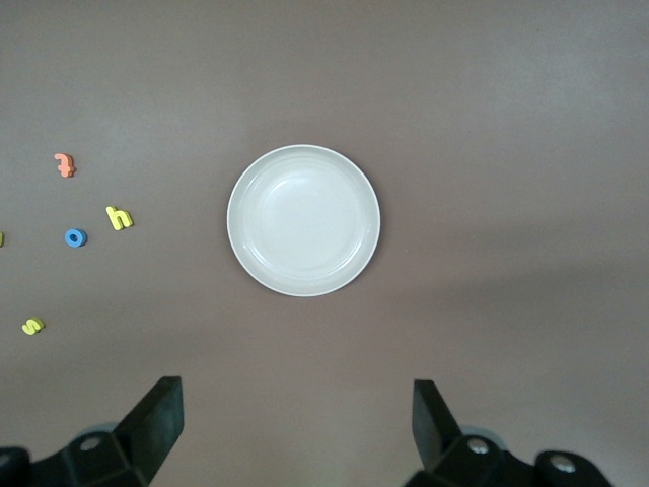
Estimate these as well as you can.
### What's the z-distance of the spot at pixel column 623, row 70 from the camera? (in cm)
48.1

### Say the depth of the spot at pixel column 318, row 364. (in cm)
56.2

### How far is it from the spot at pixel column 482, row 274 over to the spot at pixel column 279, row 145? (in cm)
32.2

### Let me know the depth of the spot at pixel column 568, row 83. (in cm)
48.7

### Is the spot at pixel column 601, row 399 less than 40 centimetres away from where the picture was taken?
no

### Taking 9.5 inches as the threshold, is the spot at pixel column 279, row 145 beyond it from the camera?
yes

